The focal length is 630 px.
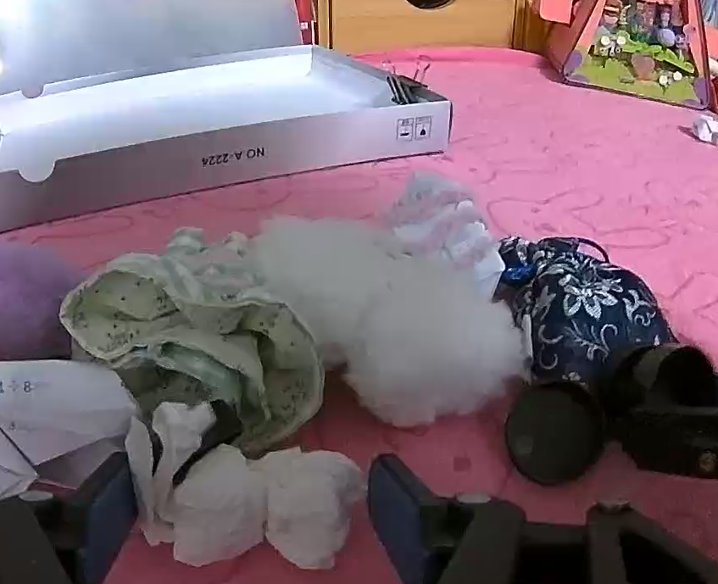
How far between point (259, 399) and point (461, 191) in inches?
4.74

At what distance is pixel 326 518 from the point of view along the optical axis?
144mm

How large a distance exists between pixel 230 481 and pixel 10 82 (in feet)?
1.578

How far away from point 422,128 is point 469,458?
261mm

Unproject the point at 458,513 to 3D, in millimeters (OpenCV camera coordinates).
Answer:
(18, 37, 102)

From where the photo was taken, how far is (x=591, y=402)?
19.2 cm

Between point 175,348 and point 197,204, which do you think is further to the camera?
point 197,204

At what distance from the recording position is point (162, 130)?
44.1 centimetres

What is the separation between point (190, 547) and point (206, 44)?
1.747ft

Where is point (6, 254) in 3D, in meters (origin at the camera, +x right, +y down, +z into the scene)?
(-0.107, -0.013, 0.173)

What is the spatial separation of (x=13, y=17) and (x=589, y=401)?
1.763ft

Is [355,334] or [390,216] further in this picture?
[390,216]

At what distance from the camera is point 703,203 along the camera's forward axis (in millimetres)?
391

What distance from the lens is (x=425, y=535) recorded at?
0.102 meters

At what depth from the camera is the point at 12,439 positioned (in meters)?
0.153

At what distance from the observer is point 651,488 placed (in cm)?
18.7

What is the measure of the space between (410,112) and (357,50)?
0.967 feet

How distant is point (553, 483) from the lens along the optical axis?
0.187 metres

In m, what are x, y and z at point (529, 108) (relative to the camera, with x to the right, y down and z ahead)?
(0.157, -0.163, 0.542)

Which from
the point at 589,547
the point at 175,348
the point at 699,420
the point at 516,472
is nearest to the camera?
the point at 589,547

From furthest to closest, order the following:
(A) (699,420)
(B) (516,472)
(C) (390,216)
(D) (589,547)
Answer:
(C) (390,216)
(B) (516,472)
(A) (699,420)
(D) (589,547)

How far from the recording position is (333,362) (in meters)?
0.188
